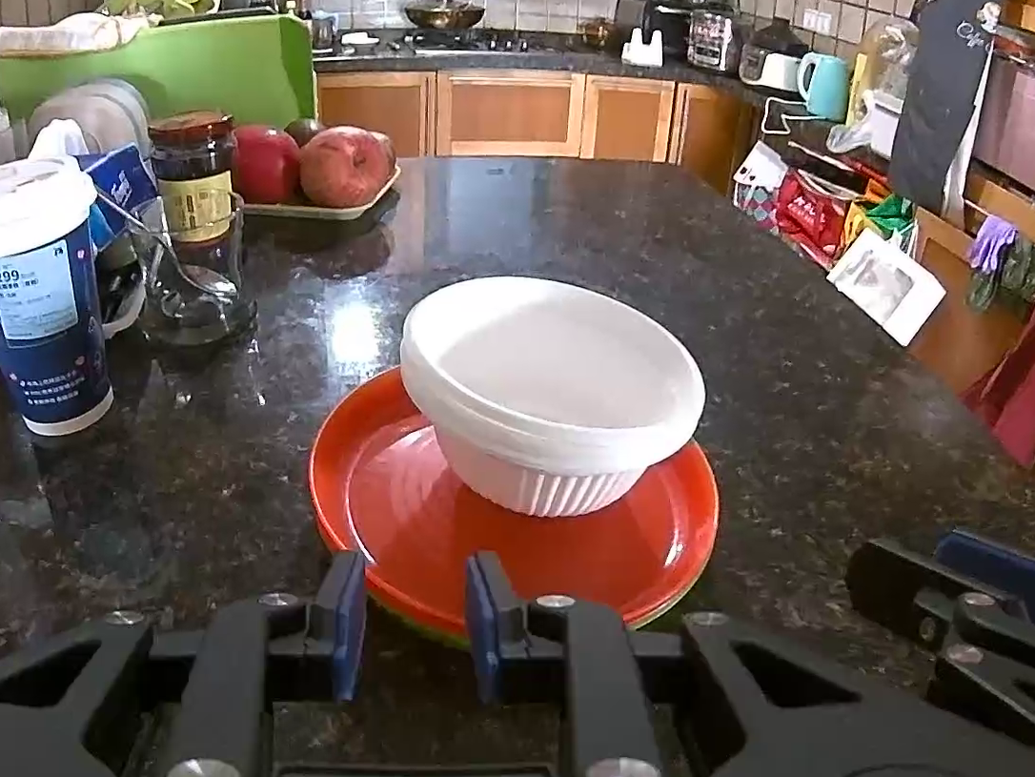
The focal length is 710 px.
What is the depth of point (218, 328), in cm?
47.1
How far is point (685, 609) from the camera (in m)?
0.295
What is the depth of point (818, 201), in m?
2.057
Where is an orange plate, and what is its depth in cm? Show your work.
Position in the image: (386, 494)
Endpoints: (309, 473), (701, 571)
Apparent span = sqrt((701 - 309)^2 + (571 - 473)^2) = 404 px
Actual span ≈ 17.6 cm
Distance from the camera = focal length * actual span / apparent span = 710 * 17.6 / 404 = 30.9 cm
